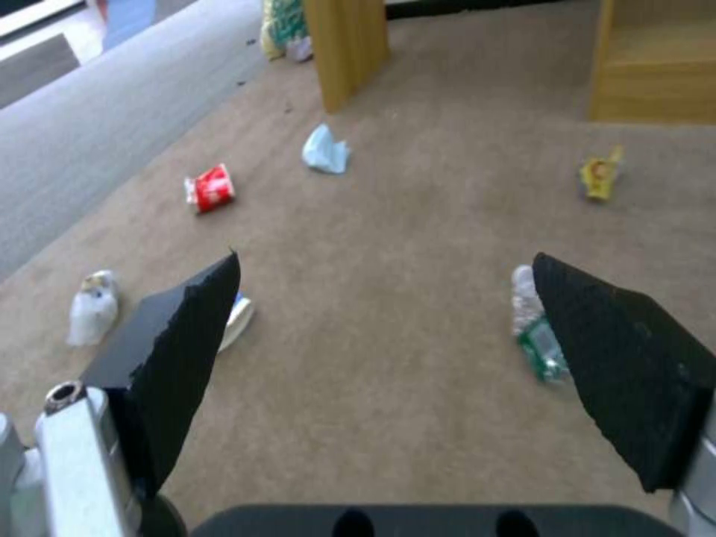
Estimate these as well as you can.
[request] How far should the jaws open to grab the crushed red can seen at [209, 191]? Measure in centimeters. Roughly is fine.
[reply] Side to side, the width of the crushed red can seen at [209, 191] is about 11 centimeters.
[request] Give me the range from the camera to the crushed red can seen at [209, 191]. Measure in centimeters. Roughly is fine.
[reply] The crushed red can seen at [209, 191] is at a depth of 87 centimeters.
